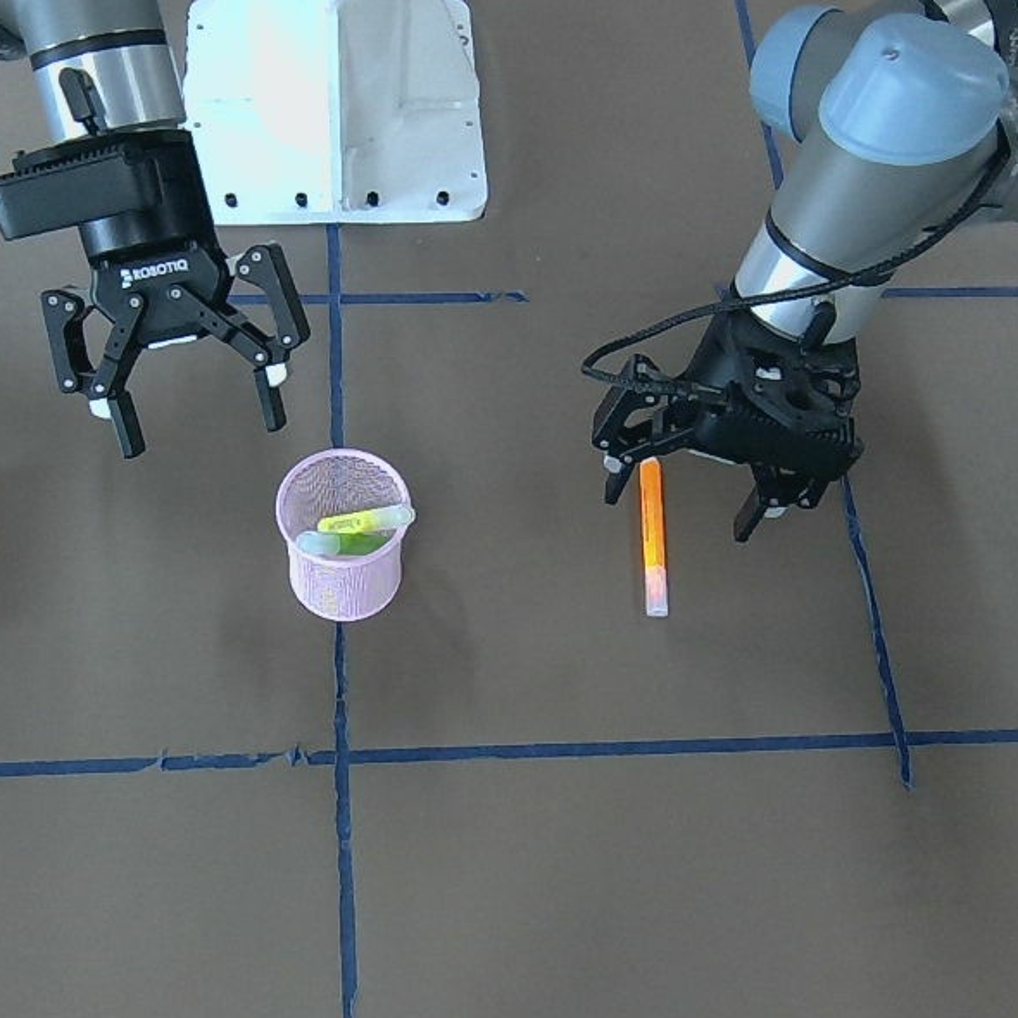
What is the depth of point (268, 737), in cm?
83.9
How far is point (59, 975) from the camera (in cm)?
76.3
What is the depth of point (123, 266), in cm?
67.8
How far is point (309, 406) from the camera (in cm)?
95.3
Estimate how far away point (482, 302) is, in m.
1.003
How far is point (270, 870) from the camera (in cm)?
80.1
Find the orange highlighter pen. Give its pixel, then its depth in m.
(651, 471), 0.930 m
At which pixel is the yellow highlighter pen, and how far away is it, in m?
(358, 521), 0.836 m
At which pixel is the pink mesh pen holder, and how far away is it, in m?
(321, 485), 0.860 m
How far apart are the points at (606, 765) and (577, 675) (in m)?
0.069
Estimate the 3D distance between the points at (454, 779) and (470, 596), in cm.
14.1
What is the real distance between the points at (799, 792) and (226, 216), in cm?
66.0
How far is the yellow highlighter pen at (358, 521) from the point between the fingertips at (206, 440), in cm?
15.0
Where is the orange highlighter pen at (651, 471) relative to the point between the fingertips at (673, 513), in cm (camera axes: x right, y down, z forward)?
1.0, -4.4, 13.2
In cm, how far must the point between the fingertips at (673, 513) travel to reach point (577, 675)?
14.3
